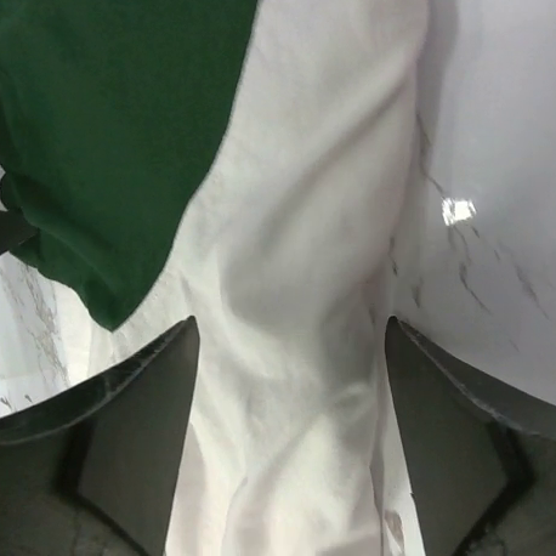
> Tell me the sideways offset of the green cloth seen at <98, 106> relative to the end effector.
90 millimeters left
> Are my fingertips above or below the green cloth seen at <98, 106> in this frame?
below
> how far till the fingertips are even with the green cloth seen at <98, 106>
119 millimeters
